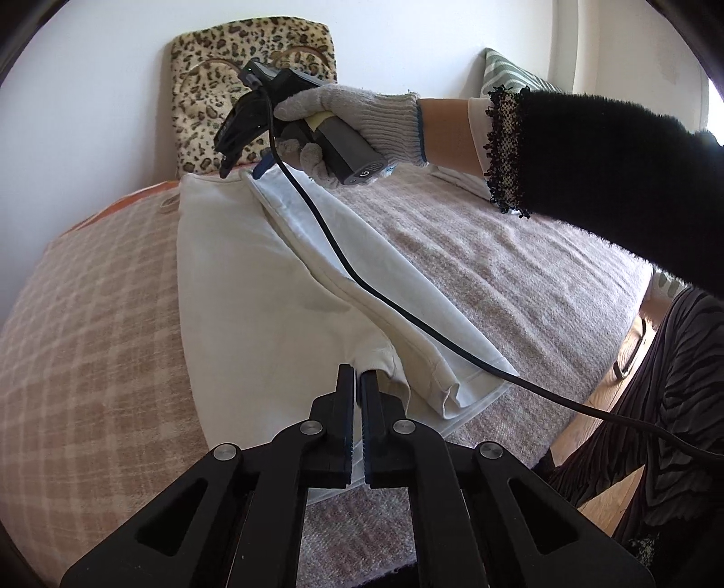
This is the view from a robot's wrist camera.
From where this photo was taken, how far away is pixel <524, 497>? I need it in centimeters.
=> 4.7 cm.
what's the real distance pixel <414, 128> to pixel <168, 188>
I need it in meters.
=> 0.488 m.
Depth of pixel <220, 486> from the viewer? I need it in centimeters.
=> 5.1 cm.
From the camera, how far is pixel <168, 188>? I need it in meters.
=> 0.420 m.
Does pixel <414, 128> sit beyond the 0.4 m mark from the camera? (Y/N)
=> N.
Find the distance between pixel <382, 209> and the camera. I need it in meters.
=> 0.319 m.
